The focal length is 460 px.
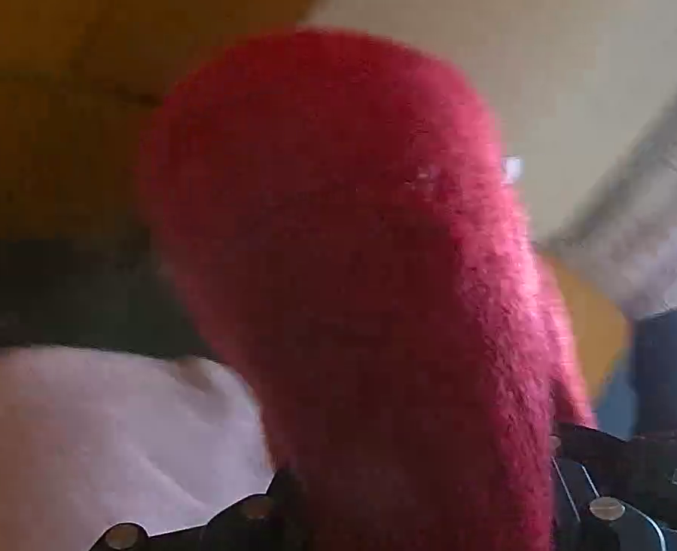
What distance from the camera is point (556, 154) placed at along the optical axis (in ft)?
4.01

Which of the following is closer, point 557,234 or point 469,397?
point 469,397

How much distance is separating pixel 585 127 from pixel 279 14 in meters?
0.93

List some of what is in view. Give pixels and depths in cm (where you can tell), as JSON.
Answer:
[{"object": "red knitted sweater", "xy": [366, 297], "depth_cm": 7.7}, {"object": "pale cloth", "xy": [80, 448]}]

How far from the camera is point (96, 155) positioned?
0.82 m

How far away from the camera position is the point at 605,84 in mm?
1130

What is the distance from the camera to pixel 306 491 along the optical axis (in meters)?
0.08

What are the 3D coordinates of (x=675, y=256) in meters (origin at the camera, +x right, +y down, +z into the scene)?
(0.973, -0.064, 1.093)

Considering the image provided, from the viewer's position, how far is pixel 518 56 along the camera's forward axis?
1149 millimetres

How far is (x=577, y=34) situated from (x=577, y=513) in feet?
4.67

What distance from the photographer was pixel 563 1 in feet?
3.51

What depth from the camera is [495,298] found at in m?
0.08

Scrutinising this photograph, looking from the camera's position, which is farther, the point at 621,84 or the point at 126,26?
the point at 621,84

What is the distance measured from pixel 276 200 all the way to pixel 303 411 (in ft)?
0.12

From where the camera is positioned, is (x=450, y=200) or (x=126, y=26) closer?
(x=450, y=200)

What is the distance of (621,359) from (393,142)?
128.1 cm

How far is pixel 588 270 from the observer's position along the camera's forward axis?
119.8cm

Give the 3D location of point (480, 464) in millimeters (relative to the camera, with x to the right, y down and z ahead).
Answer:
(23, 32, 71)
